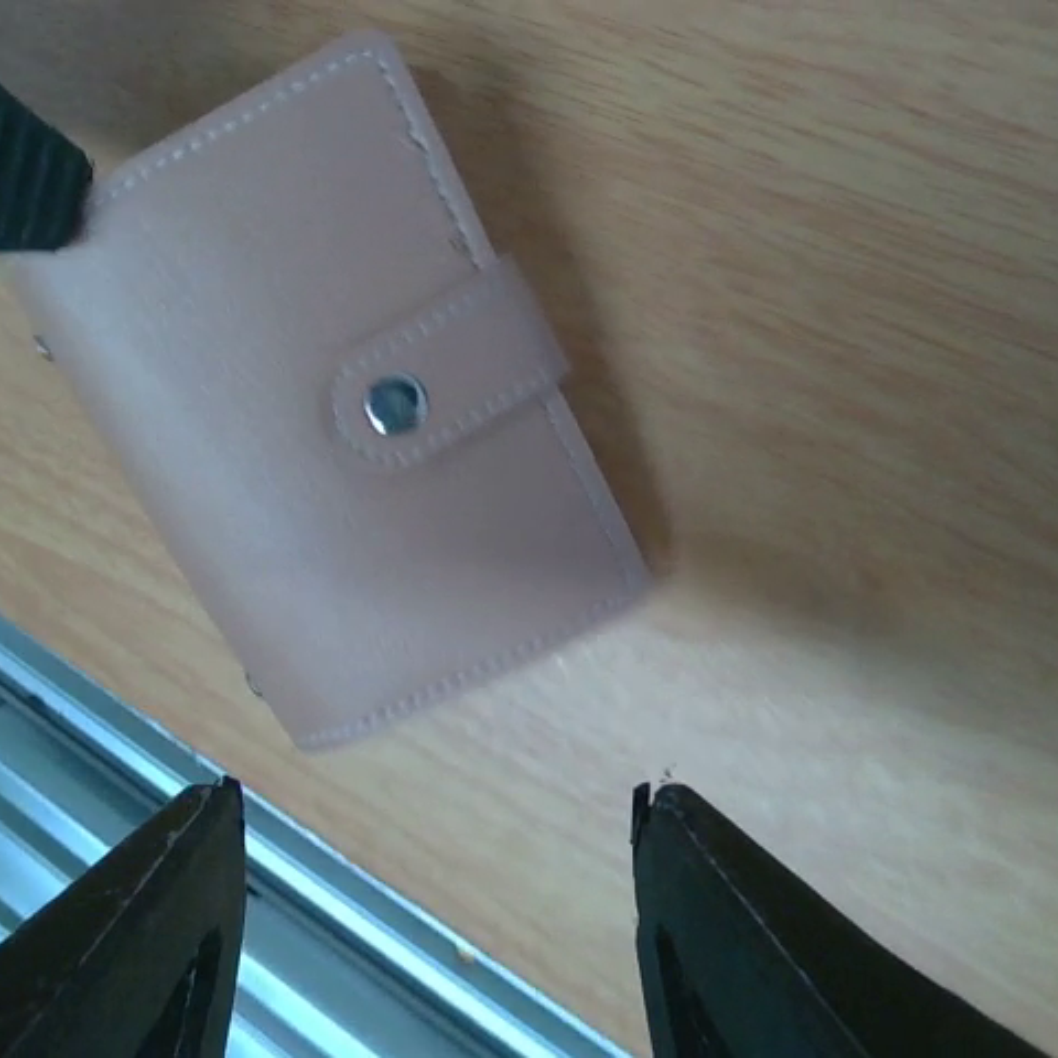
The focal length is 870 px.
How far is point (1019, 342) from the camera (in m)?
0.131
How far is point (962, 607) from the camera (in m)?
0.139
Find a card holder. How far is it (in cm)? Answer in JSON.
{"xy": [285, 318], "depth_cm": 13.4}
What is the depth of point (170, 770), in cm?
22.6
